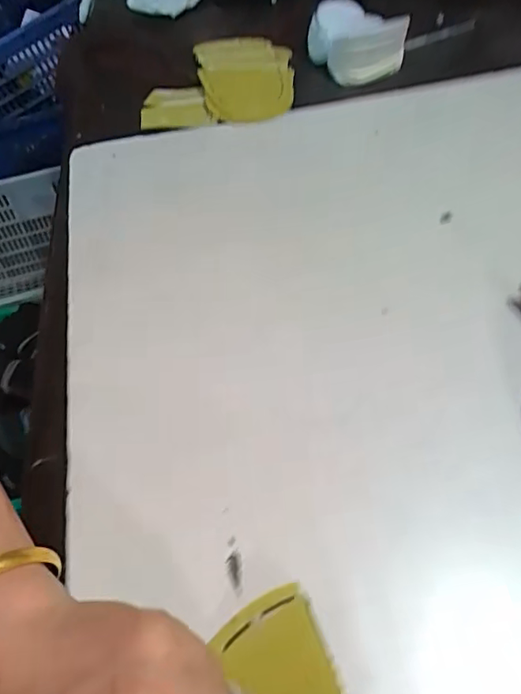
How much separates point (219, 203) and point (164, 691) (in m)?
0.431

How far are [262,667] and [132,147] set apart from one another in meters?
0.465

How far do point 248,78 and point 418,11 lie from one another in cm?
34.2

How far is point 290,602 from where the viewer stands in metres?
0.248

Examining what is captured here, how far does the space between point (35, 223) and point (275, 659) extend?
1.381 m

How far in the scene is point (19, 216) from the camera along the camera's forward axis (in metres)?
1.351

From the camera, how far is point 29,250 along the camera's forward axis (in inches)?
56.66

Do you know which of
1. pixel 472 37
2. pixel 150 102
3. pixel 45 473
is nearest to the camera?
pixel 45 473

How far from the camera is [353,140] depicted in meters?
0.508

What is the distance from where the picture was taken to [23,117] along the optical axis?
150.6 cm

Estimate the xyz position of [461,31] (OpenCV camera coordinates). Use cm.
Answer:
(25.5, -40.1, 66.7)

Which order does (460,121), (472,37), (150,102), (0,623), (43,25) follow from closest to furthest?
(0,623)
(460,121)
(150,102)
(472,37)
(43,25)

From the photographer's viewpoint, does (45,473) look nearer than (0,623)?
No

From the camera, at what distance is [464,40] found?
66.2cm

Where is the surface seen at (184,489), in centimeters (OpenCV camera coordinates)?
(-4.3, 8.0, 29.3)

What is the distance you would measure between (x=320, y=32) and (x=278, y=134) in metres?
0.192

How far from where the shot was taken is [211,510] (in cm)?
28.7

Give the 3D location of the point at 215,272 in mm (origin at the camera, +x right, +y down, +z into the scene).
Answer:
(-40, -66, 465)

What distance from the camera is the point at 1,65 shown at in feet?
4.561

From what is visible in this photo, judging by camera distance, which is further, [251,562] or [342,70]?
[342,70]

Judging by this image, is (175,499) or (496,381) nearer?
(175,499)

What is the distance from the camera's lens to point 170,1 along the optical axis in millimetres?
761
